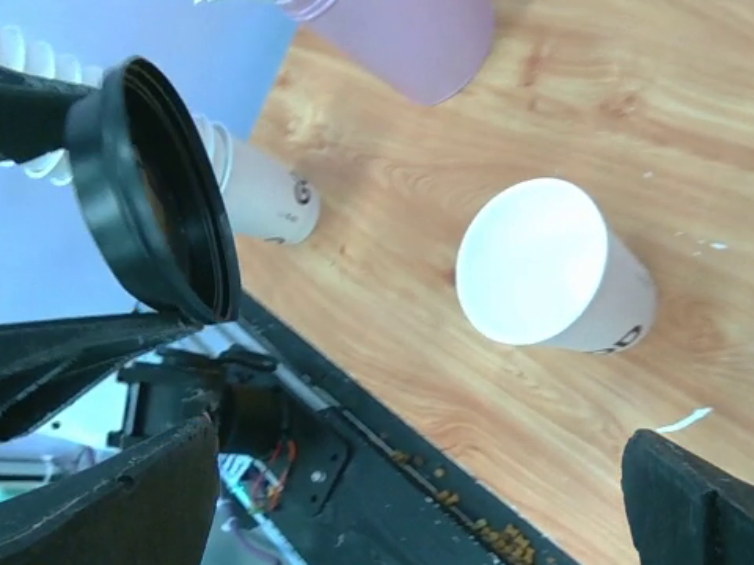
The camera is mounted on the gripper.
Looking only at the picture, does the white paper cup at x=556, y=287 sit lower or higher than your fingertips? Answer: Higher
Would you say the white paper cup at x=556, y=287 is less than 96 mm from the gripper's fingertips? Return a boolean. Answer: False
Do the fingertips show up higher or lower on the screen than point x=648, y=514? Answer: Higher
